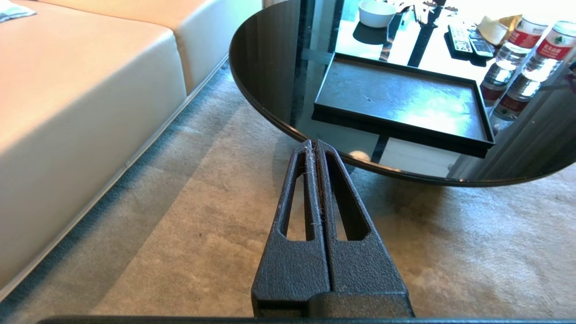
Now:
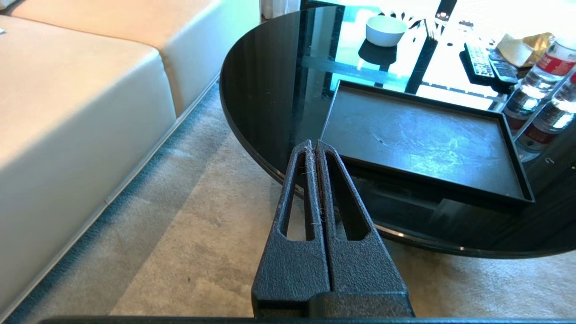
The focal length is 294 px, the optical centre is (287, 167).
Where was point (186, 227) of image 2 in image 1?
[197, 192]
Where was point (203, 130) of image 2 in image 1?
[210, 110]
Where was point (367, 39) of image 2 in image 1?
[360, 22]
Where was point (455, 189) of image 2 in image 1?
[430, 135]
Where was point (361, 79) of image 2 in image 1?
[353, 52]
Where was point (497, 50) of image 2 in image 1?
[477, 31]
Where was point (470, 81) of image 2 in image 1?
[452, 56]
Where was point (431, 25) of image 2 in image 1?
[419, 10]
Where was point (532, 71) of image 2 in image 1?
[504, 45]
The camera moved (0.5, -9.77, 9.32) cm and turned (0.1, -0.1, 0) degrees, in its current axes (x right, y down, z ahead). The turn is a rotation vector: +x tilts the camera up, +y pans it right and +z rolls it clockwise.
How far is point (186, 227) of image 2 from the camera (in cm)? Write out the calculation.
Same point in image 1: (197, 192)
Lens distortion: small
Without the rotation = (197, 192) rotated by (-0.1, 0.1, 0) degrees = (198, 193)
Shift in y = 193 - 227 = -34 px
Pixels from centre = 193 - 167 = 26 px
Depth = (focal length * move down - pixels from centre * move ahead) / shift = (294 * (-9.77) - 26 * 9.32) / (-34) = (-2872.38 - 242.32) / (-34) = -3114.7 / (-34) = 91.6 cm
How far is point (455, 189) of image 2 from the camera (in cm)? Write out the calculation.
Same point in image 1: (430, 135)
Lens distortion: small
Without the rotation = (430, 135) rotated by (-0.1, 0.1, 0) degrees = (431, 135)
Shift in y = 135 - 189 = -54 px
Pixels from centre = 135 - 167 = -32 px
Depth = (focal length * move down - pixels from centre * move ahead) / shift = (294 * (-9.77) - (-32) * 9.32) / (-54) = (-2872.38 - (-298.24)) / (-54) = -2574.14 / (-54) = 47.7 cm
